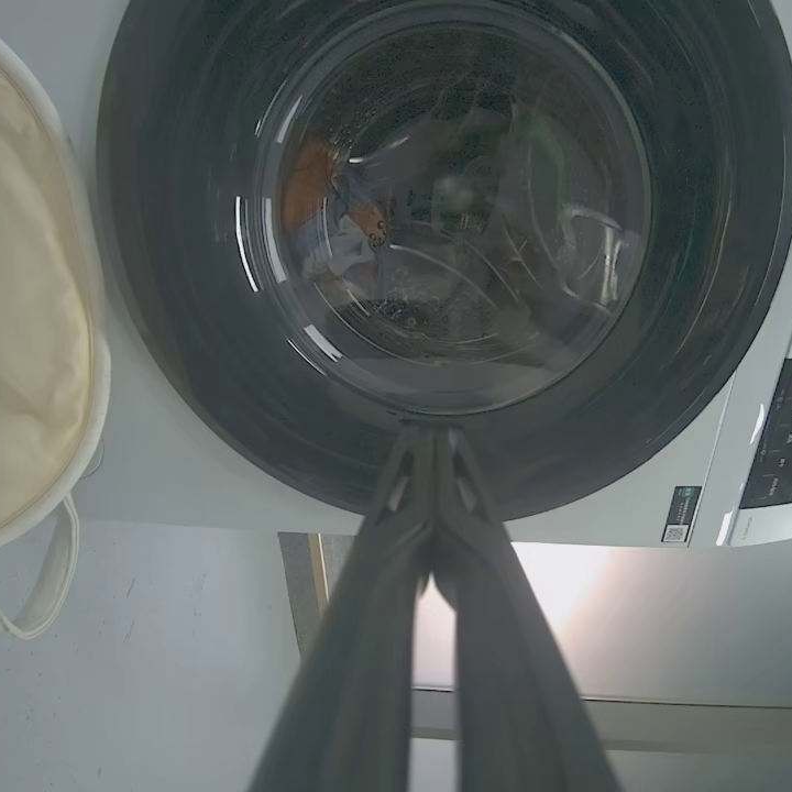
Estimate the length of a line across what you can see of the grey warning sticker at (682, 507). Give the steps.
Actual size ≈ 5.4 cm
Endpoints: (675, 541), (688, 486)
Size in the image = sqrt((688 - 675)^2 + (541 - 486)^2) = 57 px
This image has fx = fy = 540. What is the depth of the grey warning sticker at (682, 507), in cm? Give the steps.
Depth = focal length * actual size / size in the image = 540 * 5.4 / 57 = 51.2 cm
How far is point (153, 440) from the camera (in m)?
0.542
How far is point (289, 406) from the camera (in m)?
0.468
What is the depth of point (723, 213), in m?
0.389
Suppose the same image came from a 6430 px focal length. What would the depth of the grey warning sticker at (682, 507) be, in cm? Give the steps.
Depth = focal length * actual size / size in the image = 6430 * 5.4 / 57 = 609.2 cm
